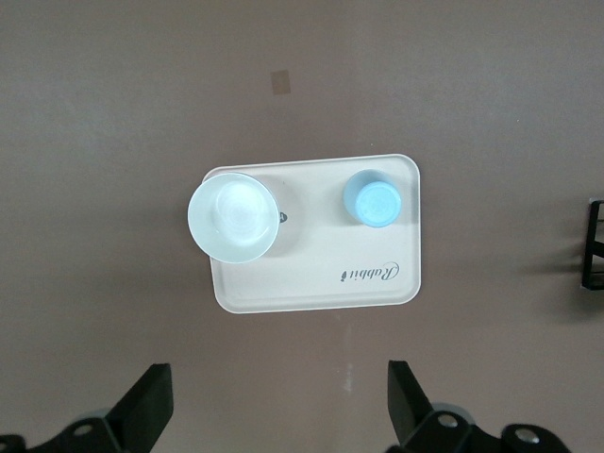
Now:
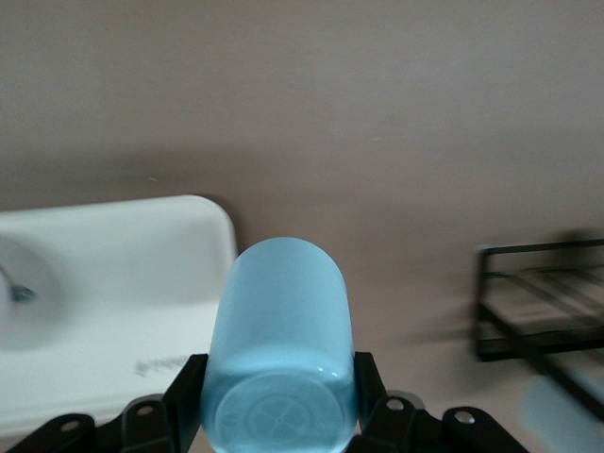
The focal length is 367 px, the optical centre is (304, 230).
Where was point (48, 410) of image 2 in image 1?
[280, 300]
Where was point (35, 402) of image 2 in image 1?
[274, 294]
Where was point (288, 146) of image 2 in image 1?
[458, 125]
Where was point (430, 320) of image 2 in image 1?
[548, 254]
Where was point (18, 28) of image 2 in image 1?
[311, 56]
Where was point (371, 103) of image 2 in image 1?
[515, 98]
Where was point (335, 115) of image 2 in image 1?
[491, 106]
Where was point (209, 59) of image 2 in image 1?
[416, 71]
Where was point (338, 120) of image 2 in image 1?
[492, 109]
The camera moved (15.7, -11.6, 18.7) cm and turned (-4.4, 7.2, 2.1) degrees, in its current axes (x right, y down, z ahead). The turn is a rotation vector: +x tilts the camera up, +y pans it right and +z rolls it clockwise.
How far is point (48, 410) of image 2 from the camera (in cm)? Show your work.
Match in image 1: (280, 300)
Lens distortion: small
With the camera's turn undone = (280, 300) rotated by (4.4, -7.2, -2.1) degrees = (236, 274)
Parallax in x = 236 − 48 = 188 px
Pixels from centre = 236 − 304 = -68 px
Depth = (focal length × move right − pixels from centre × move ahead) / parallax = (367 × 15.7 − (-68) × 18.7) / 188 = (5761.9 − (-1271.6)) / 188 = 7033.5 / 188 = 37.4 cm
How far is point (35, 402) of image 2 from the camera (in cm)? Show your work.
Match in image 1: (274, 294)
Lens distortion: small
With the camera's turn undone = (274, 294) rotated by (4.4, -7.2, -2.1) degrees = (229, 268)
Parallax in x = 229 − 35 = 194 px
Pixels from centre = 229 − 304 = -75 px
Depth = (focal length × move right − pixels from centre × move ahead) / parallax = (367 × 15.7 − (-75) × 18.7) / 194 = (5761.9 − (-1402.5)) / 194 = 7164.4 / 194 = 36.9 cm
